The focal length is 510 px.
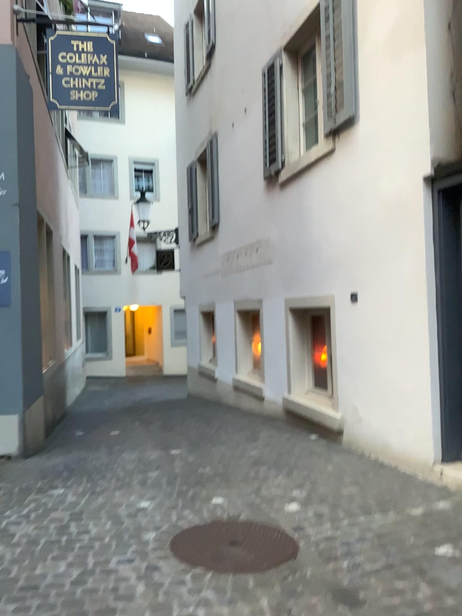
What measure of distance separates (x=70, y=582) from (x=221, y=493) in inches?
59.1

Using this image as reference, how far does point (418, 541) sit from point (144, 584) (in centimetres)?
147

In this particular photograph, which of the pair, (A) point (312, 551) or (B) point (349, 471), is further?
(B) point (349, 471)

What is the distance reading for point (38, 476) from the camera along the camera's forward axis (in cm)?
402

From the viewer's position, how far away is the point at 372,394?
435cm

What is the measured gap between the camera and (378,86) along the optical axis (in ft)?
13.7

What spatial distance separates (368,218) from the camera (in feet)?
14.3

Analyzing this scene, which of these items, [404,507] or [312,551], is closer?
[312,551]

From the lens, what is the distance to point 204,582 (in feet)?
7.79

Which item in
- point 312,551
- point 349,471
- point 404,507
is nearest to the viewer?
point 312,551

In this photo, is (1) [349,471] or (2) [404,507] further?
(1) [349,471]

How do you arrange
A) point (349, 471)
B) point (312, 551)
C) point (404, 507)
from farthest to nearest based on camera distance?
1. point (349, 471)
2. point (404, 507)
3. point (312, 551)

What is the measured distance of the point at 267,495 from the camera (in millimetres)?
3641

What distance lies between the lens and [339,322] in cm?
492

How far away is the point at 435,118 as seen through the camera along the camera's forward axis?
372 cm

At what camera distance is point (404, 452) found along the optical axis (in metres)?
3.93

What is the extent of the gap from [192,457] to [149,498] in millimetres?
1167

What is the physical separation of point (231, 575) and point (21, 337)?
3.10 m

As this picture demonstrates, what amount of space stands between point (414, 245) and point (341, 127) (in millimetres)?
1590

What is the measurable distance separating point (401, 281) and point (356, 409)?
1331 mm

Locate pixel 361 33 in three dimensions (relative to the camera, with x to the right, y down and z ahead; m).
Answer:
(1.13, -2.30, 4.43)

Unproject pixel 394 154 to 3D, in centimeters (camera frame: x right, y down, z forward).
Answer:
(128, -114, 399)

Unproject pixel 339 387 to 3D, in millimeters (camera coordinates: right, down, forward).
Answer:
(1051, 828, 4945)
